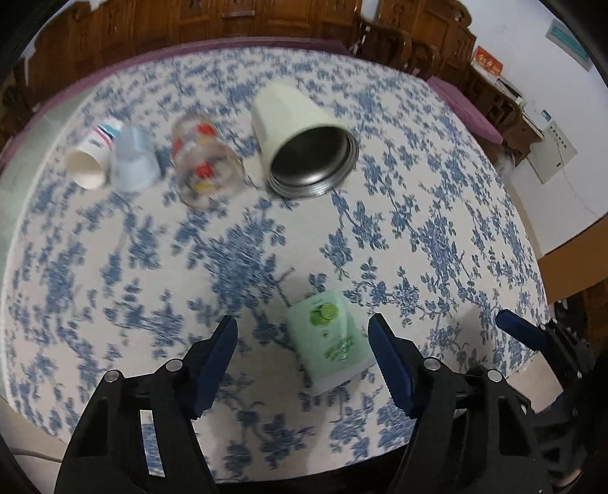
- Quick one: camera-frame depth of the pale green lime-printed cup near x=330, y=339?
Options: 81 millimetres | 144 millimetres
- 144 millimetres
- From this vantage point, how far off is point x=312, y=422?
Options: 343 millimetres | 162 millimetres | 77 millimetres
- 162 millimetres
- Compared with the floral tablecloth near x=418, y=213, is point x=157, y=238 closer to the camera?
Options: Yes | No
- Yes
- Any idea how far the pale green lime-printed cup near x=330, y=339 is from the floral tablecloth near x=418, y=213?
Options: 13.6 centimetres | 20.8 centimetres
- 20.8 centimetres
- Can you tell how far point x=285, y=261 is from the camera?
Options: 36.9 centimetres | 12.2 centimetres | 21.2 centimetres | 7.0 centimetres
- 21.2 centimetres
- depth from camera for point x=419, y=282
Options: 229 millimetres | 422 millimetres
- 229 millimetres
